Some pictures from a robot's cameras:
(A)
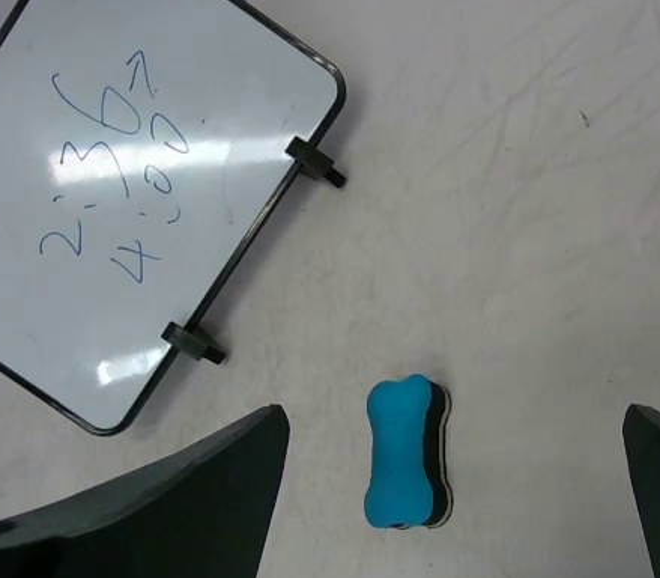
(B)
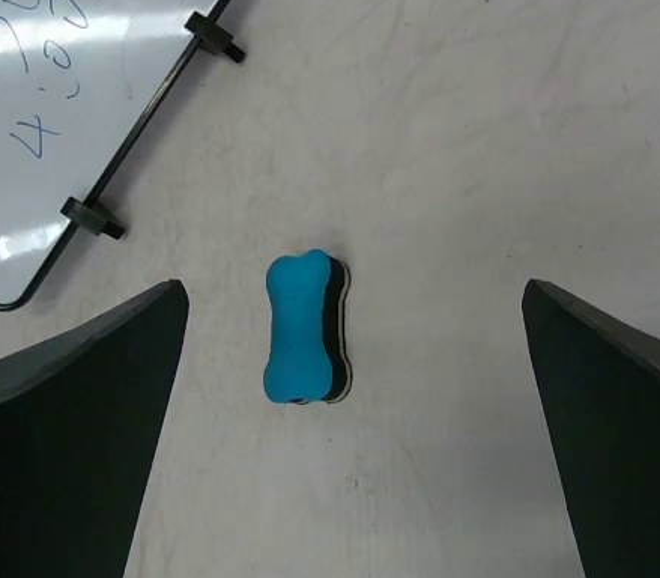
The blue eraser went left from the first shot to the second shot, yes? yes
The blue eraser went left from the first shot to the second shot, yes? yes
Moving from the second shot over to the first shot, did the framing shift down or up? up
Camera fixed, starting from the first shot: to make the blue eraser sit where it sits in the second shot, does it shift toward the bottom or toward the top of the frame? toward the top
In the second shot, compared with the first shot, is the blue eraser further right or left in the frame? left
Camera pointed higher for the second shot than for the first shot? no
